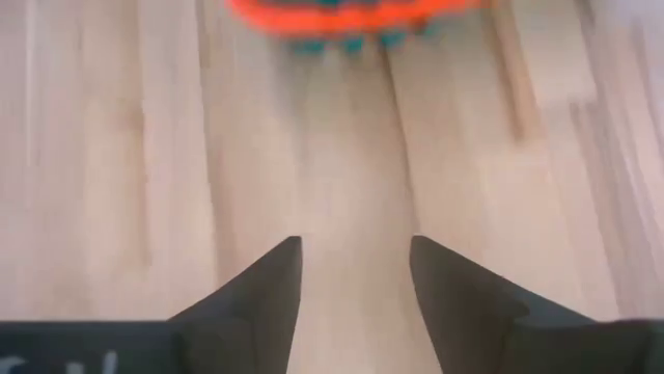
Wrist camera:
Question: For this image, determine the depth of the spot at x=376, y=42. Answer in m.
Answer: 0.247 metres

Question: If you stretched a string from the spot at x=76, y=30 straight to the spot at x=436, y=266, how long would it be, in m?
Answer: 0.331 metres

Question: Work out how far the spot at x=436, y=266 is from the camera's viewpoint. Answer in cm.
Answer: 8.6 centimetres

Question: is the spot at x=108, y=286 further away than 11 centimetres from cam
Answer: yes

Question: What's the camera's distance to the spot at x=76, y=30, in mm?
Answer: 269 millimetres

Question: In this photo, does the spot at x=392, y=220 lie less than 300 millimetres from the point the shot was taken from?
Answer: yes

